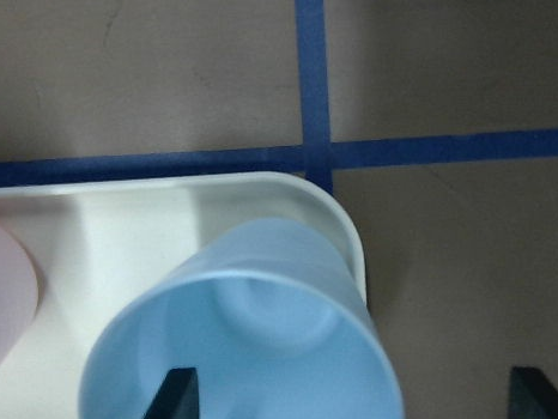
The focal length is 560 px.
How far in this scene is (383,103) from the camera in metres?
0.194

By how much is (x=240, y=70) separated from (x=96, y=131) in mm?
57

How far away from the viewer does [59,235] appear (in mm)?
215

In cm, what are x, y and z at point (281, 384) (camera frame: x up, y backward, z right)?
(-6.2, -20.1, 0.1)

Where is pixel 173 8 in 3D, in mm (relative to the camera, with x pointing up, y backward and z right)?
(70, -192, -37)

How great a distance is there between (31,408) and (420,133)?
19.1 cm

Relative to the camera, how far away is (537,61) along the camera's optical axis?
0.185 meters

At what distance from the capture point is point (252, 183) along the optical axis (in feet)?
0.658

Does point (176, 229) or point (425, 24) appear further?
point (176, 229)

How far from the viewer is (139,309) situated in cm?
14.5

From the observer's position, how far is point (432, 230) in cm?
20.4

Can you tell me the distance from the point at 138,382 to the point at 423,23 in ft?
0.477

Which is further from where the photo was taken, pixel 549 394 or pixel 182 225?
pixel 182 225

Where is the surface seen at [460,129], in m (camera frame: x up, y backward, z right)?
(0.028, -0.194, 0.065)

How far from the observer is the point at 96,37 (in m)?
0.197

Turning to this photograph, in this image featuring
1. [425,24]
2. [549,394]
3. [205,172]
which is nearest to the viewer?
[549,394]

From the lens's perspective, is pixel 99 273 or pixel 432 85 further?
pixel 99 273

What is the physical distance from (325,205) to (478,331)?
0.080 m

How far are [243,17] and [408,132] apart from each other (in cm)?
7.1

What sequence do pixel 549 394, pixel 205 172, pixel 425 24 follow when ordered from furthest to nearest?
1. pixel 205 172
2. pixel 425 24
3. pixel 549 394

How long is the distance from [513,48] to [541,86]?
0.017 meters

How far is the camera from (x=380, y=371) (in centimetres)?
14.2

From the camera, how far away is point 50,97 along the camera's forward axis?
0.671ft
